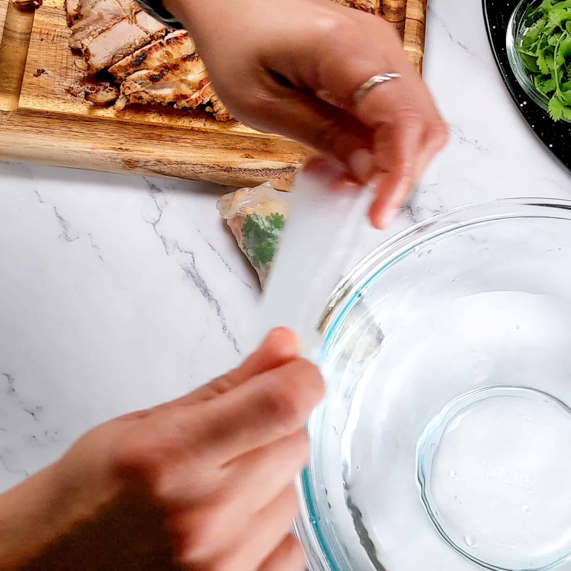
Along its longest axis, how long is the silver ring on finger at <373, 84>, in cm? 2.1
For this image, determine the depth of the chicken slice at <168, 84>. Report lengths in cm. 48.5
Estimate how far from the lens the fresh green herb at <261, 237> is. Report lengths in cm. 47.2
